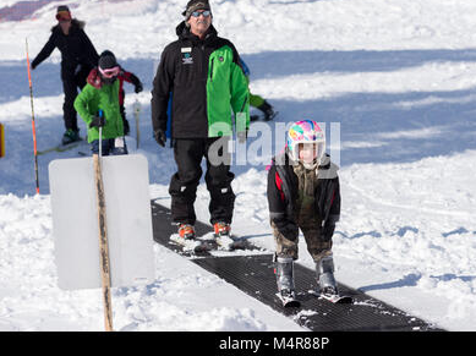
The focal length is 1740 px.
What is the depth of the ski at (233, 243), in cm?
1574.2
